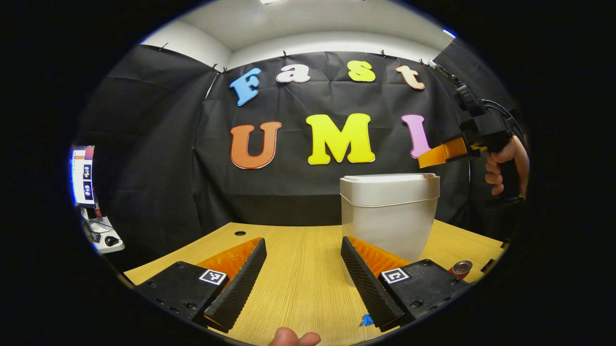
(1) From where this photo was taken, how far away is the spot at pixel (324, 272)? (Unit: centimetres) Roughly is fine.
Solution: Roughly 32 cm from the viewpoint.
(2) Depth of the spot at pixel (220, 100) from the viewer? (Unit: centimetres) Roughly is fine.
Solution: It's roughly 76 cm from the lens.
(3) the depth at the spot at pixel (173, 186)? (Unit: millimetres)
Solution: 566 mm from the camera.
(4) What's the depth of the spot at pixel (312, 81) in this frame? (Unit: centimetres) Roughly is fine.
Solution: It's roughly 75 cm from the lens.
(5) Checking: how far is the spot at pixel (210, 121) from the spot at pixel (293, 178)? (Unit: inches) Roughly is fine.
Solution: 25 in or so.
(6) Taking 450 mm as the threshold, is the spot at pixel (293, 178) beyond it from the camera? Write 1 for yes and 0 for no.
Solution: 1
